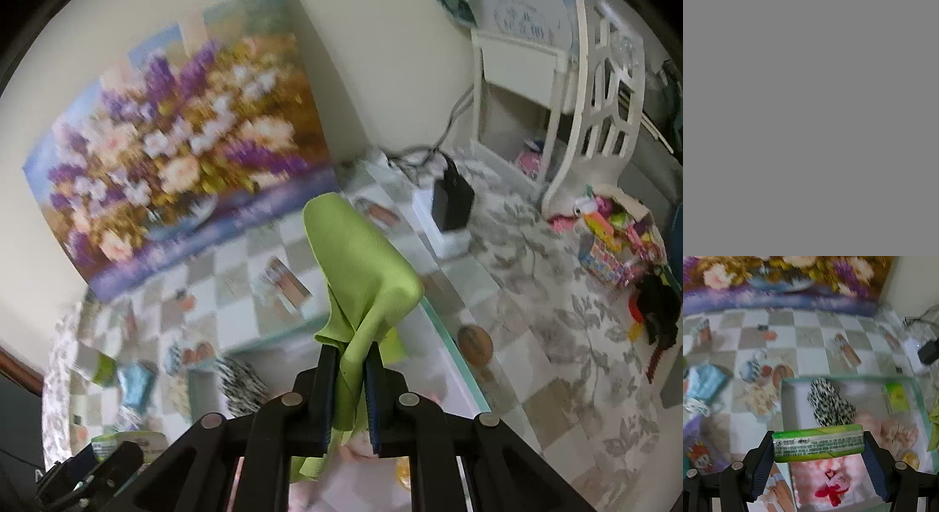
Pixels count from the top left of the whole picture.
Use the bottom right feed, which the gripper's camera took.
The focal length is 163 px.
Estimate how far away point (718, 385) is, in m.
0.244
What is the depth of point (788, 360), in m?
0.312
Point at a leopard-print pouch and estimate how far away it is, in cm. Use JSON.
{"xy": [831, 406], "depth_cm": 25.2}
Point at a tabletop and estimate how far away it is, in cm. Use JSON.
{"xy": [754, 335], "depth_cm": 32.3}
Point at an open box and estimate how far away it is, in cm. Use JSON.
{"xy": [923, 412], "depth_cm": 30.8}
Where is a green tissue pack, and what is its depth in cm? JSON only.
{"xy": [818, 446], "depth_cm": 10.3}
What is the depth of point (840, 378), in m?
0.289
